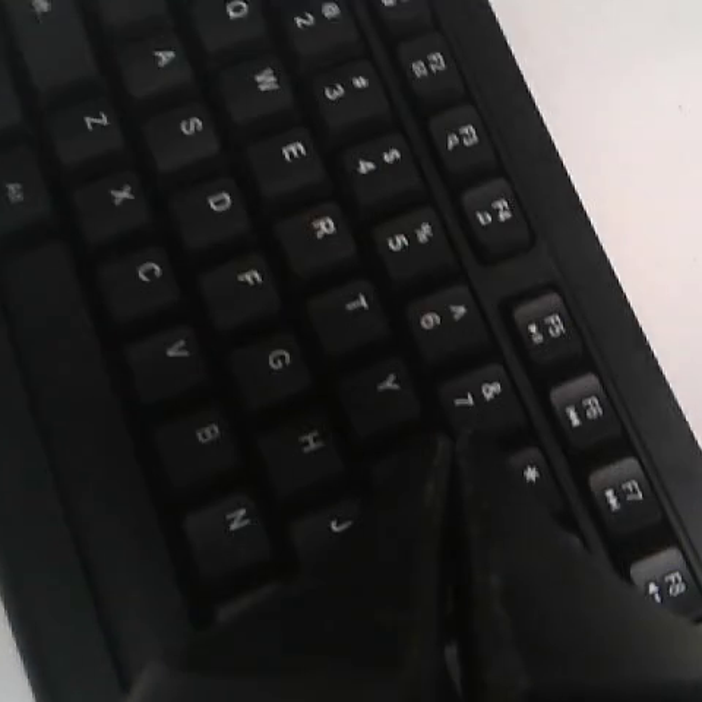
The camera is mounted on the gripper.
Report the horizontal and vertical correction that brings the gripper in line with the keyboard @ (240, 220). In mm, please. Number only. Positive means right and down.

[-45, -39]

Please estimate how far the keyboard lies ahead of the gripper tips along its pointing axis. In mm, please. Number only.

55

